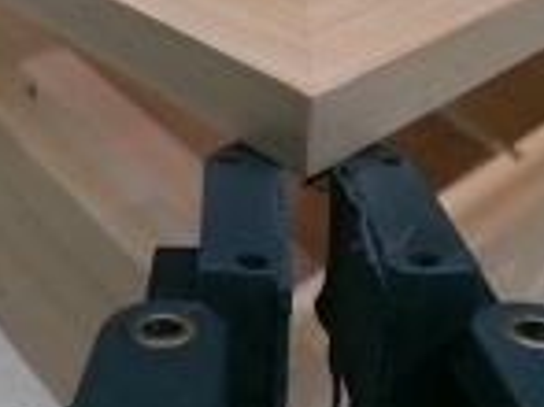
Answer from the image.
<question>Point (523,186) vs point (216,242), which is nearer the lens?</question>
<answer>point (216,242)</answer>
<question>Could you work out the distance between point (264,212) and point (523,186), in mm? Just the number.</question>
<answer>100</answer>
<question>Work out how much farther point (61,138) lies from the camera than point (516,371) does. Use mm. Just the number.</question>
<answer>86</answer>
